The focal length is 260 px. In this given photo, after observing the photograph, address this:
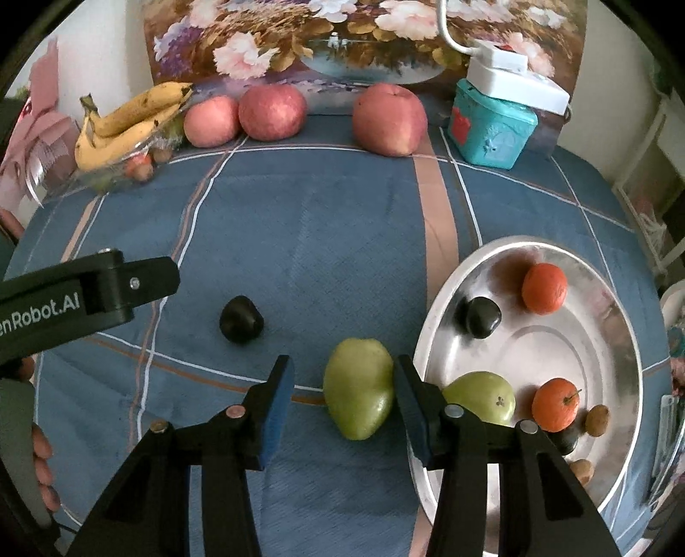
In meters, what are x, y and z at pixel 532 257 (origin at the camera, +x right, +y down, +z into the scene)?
(0.141, -0.027, 0.155)

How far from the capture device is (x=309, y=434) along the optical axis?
0.434ft

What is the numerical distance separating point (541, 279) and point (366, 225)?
0.440ft

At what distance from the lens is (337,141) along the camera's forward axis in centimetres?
24.1

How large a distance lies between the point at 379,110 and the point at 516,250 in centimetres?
16.2

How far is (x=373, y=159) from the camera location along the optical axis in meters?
0.224

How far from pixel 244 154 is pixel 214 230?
10.5cm

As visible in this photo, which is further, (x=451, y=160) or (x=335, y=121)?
(x=335, y=121)

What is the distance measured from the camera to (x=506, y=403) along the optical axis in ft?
0.308

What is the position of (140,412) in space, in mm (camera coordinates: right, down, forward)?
(-142, 83, 130)

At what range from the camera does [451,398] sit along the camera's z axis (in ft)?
0.374

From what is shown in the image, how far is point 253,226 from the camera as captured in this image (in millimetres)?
191

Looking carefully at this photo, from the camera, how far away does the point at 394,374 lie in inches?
4.50

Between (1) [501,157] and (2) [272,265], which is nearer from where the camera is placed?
(2) [272,265]

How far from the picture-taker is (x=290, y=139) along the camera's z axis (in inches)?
9.67

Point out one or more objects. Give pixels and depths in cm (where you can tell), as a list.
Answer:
- green fruit (358, 388): 11.5 cm
- metal plate (617, 317)

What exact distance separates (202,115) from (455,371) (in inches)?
13.28

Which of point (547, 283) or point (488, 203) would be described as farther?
point (488, 203)
